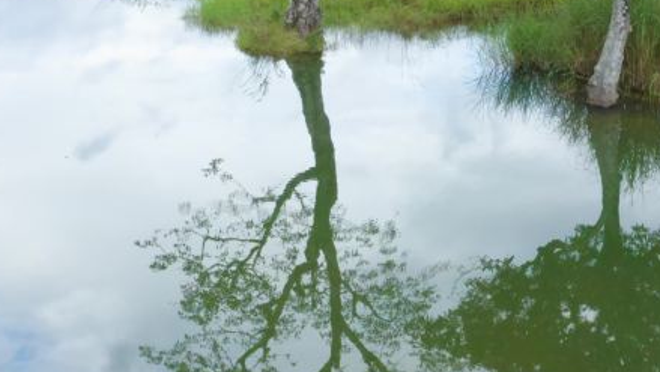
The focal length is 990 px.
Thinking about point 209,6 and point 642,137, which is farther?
point 209,6

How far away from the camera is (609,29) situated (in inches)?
435

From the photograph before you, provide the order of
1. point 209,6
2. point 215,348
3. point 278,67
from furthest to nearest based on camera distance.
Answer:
1. point 209,6
2. point 278,67
3. point 215,348

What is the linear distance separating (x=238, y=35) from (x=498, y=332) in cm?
862

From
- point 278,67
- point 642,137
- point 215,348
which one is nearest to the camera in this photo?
point 215,348

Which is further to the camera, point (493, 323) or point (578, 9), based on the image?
point (578, 9)

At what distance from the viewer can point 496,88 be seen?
1233 cm

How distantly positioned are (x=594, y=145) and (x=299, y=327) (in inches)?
179

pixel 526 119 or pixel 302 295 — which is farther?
pixel 526 119

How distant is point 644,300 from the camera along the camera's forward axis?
24.8 feet

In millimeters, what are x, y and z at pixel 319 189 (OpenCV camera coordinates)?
(-106, 29, 9982)

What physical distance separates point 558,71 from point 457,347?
615 cm

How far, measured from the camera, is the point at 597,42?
1181 centimetres

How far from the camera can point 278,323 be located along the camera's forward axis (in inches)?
297

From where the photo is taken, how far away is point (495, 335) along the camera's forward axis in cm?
720

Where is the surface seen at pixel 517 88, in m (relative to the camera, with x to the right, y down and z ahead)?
(2.35, -1.22, 12.24)

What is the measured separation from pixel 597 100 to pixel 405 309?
15.7 feet

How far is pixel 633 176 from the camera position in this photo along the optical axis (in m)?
9.78

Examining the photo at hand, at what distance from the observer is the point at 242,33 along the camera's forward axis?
14538mm

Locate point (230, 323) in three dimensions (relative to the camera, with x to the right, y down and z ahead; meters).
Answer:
(-0.76, 1.04, 7.60)

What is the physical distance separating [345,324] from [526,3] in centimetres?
867

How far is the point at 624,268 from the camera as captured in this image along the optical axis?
8.08m

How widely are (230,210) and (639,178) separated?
13.3 feet
